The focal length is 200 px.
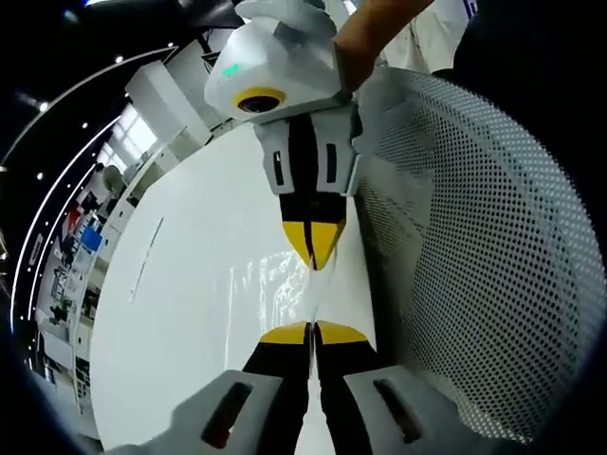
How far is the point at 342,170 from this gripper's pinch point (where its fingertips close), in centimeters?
9.5

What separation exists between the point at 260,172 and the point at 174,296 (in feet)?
1.022

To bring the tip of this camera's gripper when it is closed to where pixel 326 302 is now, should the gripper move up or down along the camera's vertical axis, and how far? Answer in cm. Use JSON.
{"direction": "down", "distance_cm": 2.7}

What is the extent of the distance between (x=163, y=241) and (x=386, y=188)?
1.763ft

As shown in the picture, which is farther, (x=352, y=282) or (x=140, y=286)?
(x=140, y=286)

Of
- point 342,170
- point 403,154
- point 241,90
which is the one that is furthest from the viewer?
point 403,154

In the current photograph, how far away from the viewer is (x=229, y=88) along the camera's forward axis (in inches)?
2.96

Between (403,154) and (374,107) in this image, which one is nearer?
(403,154)

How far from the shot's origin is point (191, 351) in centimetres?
22.1

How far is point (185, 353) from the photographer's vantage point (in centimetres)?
22.1

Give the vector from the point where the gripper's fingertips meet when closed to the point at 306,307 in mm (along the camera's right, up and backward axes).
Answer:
(1, -35, -83)

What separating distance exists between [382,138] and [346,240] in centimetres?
12.8

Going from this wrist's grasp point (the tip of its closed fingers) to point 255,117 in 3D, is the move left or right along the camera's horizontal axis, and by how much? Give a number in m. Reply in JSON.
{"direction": "left", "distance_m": 0.035}

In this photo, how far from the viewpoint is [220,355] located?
20.3cm

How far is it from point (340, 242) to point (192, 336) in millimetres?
262

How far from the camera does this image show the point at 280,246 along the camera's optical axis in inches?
10.69

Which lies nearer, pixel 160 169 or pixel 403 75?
pixel 403 75

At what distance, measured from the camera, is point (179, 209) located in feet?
1.641

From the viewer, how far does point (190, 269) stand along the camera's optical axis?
32.4 cm

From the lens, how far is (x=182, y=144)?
3.102m

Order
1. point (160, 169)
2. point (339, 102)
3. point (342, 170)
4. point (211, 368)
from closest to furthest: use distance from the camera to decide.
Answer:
point (339, 102), point (342, 170), point (211, 368), point (160, 169)

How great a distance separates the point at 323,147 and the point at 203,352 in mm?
291

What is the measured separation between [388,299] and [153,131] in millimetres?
4937

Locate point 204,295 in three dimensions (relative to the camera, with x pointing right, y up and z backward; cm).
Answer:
(-16.4, -10.5, -27.4)

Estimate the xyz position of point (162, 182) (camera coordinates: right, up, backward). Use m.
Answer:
(-0.779, 0.247, -0.846)

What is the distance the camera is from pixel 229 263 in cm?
29.2

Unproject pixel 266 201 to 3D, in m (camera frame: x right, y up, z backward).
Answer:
(-0.072, 0.047, -0.343)
